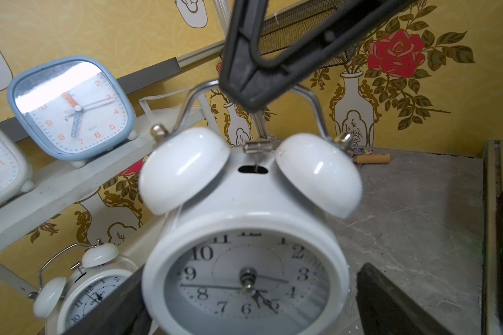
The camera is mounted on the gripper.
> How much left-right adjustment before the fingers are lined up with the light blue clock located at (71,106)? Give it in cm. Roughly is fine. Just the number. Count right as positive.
-19
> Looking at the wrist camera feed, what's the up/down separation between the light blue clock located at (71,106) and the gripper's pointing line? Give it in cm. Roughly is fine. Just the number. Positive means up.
+4
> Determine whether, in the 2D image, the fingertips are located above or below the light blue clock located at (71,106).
below
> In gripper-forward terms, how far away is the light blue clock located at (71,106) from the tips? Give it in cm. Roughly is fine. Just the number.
15
